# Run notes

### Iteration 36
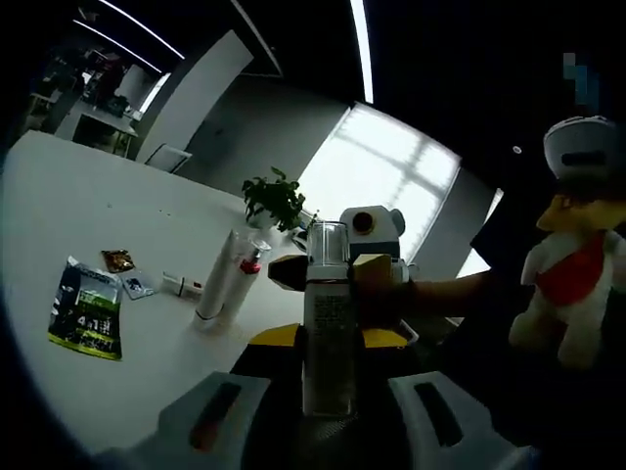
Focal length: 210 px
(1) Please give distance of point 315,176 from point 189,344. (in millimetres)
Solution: About 2659 millimeters.
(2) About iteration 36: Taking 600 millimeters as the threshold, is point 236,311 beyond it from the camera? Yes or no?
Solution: No.
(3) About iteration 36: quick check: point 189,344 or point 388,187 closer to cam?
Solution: Point 189,344.

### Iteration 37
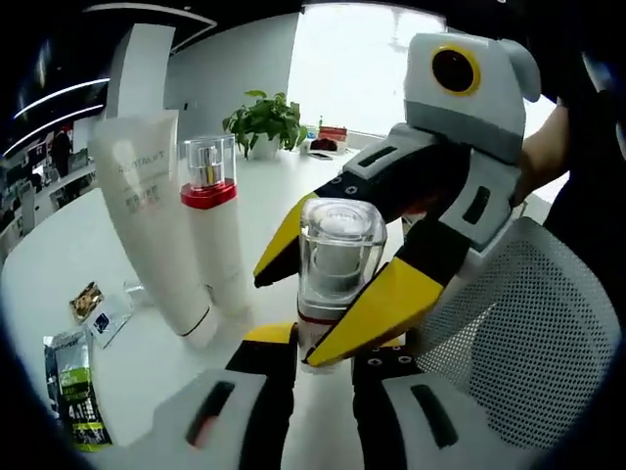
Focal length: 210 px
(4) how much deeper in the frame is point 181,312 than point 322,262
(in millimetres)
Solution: About 52 millimeters.
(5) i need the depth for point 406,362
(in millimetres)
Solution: About 67 millimeters.
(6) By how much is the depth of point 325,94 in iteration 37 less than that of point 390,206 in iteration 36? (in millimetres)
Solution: 509 millimeters.
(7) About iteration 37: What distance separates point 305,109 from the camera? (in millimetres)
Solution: About 2140 millimeters.
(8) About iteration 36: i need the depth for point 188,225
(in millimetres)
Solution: About 583 millimeters.
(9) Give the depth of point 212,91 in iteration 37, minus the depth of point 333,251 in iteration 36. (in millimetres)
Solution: 2040 millimeters.
